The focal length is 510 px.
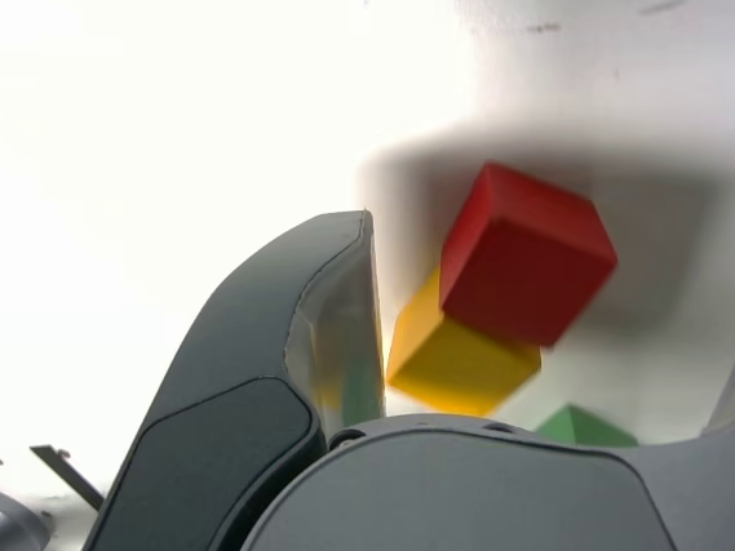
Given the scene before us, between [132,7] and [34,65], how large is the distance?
0.05m

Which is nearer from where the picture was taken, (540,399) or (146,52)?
(146,52)

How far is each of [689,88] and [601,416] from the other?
150 mm

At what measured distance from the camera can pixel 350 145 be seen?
0.18 meters

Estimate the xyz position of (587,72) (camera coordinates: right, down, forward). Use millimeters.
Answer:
(67, -62, 152)

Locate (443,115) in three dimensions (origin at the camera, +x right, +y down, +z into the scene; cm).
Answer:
(2.5, -5.3, 16.6)

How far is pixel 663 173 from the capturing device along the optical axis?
0.17 metres

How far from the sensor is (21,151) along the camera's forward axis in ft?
0.66

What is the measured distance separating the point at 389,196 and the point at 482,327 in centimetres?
5.9

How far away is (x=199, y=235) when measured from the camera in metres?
0.21

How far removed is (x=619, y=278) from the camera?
0.19m

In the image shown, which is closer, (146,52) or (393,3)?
(393,3)

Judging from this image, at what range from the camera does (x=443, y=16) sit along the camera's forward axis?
149 mm

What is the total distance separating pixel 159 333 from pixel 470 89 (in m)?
0.19

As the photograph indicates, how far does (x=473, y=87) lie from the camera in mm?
159

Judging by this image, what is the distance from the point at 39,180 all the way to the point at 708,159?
0.25 m

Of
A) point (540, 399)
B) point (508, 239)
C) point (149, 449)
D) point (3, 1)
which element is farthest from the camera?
point (540, 399)

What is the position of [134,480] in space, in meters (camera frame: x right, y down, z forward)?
(-0.030, 0.026, 0.064)

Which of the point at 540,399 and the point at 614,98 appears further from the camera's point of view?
the point at 540,399

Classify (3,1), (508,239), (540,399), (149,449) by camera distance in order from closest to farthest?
(149,449), (508,239), (3,1), (540,399)

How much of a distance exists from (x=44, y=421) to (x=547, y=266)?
31.9 cm

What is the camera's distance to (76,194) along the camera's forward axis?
0.685 ft

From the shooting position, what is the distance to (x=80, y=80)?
0.587 feet
